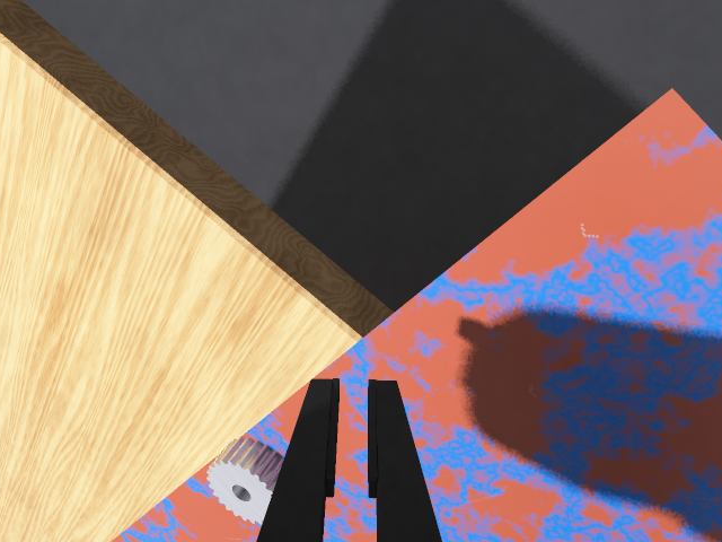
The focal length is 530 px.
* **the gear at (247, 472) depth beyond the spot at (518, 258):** 81 mm
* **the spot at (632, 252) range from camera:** 150 mm
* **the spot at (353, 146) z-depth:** 931 mm
